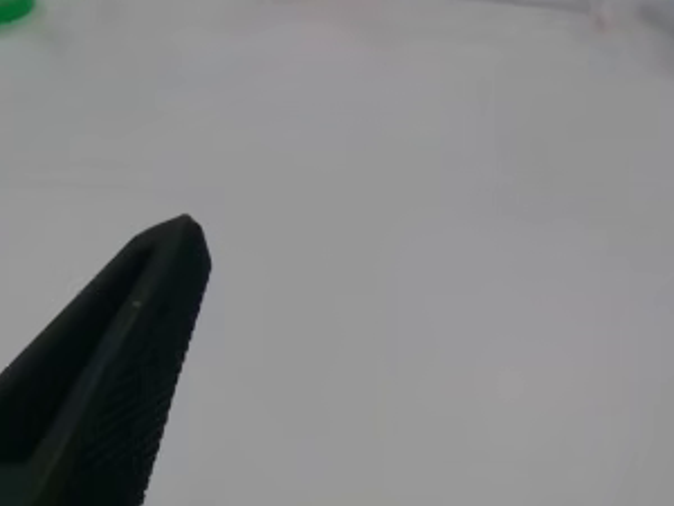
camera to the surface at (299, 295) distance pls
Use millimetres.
roughly 302 mm
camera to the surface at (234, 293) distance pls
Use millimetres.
roughly 303 mm
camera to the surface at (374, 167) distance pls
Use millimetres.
roughly 367 mm
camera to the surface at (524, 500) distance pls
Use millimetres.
roughly 232 mm
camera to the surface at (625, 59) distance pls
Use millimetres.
roughly 452 mm
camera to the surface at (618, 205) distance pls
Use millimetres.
roughly 344 mm
